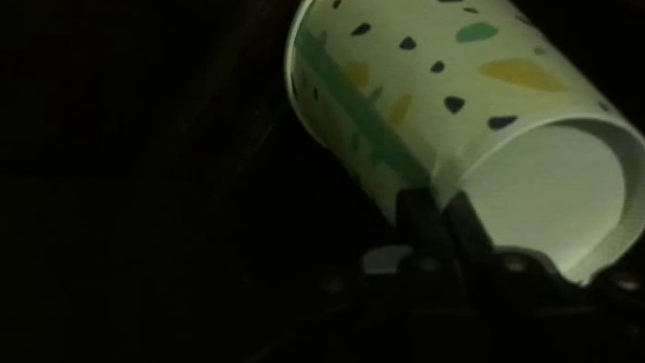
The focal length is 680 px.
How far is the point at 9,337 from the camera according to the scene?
192mm

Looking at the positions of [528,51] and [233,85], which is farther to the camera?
[233,85]

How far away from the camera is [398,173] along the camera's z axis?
177mm

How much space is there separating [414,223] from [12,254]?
0.14 meters

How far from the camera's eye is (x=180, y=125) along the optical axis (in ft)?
0.88

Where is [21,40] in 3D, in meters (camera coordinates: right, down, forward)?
(-0.101, -0.048, 0.227)

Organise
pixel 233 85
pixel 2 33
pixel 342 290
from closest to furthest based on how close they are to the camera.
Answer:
1. pixel 342 290
2. pixel 2 33
3. pixel 233 85

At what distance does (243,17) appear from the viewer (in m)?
0.26

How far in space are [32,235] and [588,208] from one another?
0.18 meters

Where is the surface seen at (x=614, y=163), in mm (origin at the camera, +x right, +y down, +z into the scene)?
(77, -5, 180)

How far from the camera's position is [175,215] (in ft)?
0.90

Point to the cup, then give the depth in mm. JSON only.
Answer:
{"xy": [460, 53], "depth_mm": 177}

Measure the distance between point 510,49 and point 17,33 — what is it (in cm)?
15.9

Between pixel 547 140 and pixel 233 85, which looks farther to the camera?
pixel 233 85

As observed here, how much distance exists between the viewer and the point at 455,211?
0.505 feet

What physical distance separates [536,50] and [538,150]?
2.7 centimetres

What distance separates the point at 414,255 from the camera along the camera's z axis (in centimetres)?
12.8

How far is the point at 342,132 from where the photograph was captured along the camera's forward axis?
0.649 ft
